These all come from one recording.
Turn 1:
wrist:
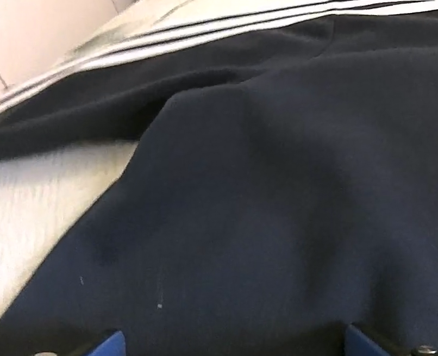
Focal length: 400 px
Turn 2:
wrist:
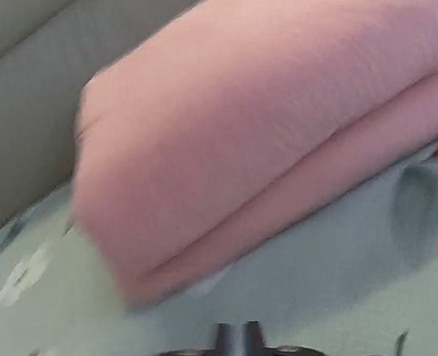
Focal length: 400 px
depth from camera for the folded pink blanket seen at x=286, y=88 0.340 m
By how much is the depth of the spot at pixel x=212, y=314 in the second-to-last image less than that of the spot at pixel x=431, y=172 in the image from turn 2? 0.224 m
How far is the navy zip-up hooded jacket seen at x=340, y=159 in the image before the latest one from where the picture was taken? 0.187 m
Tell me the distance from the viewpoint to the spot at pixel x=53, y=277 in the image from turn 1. 0.196 m
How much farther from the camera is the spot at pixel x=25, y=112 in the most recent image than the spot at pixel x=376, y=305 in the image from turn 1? 0.679 m
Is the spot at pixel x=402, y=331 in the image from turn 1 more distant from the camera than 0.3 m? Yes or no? no
